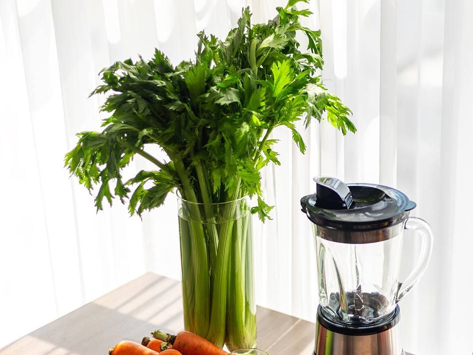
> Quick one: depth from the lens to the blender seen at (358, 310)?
~1574 mm
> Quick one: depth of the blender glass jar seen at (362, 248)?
~1609 mm
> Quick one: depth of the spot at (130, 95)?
~1463 mm
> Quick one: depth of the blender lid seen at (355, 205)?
~1524 mm
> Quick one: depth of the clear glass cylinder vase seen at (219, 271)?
~1609 mm
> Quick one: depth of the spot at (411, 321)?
~2136 mm
